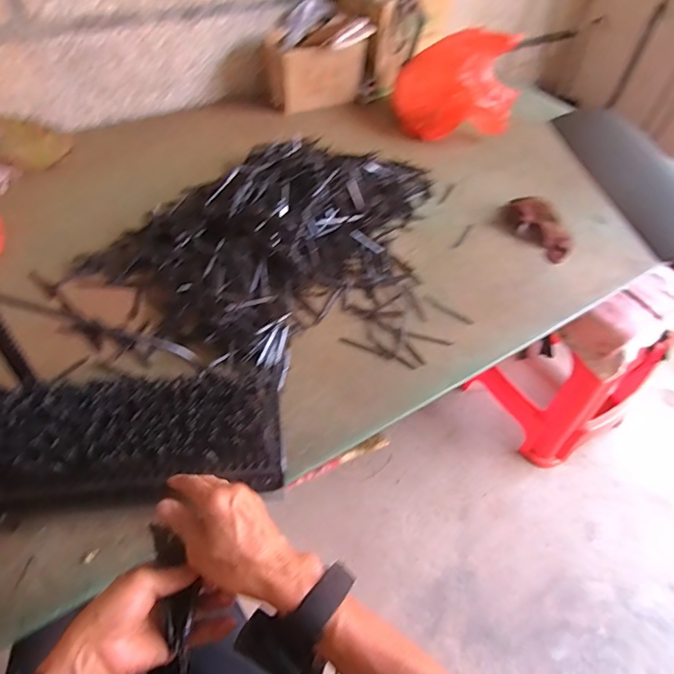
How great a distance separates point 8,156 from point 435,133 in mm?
943

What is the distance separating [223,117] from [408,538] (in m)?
1.096

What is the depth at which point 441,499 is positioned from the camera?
116.3 cm

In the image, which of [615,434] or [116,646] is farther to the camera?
[615,434]

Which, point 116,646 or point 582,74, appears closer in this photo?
point 116,646

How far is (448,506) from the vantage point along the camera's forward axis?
1.152m

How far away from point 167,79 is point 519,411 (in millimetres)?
1221

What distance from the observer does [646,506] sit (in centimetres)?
116.9

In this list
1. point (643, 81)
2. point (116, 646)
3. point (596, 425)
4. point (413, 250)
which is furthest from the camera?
point (643, 81)

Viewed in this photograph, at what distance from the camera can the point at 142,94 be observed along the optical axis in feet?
3.888

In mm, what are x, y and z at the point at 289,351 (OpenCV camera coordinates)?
(-73, 22, 730)

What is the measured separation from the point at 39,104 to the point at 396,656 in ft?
4.210

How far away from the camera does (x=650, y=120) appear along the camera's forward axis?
58.96 inches

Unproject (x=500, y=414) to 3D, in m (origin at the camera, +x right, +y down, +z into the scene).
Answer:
(0.460, 0.219, 1.331)

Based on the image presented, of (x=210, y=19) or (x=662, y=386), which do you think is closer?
(x=210, y=19)

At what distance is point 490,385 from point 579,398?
8.37 inches

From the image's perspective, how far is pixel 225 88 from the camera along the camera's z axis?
1.281 metres

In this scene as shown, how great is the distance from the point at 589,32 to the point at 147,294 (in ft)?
5.694

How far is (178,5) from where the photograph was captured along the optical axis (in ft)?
3.637

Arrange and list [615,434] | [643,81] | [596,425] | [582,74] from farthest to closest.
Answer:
[582,74] > [643,81] > [615,434] > [596,425]

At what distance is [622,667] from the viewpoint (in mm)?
958

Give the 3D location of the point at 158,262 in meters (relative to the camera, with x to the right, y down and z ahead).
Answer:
(-0.310, -0.129, 0.823)

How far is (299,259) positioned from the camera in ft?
2.739
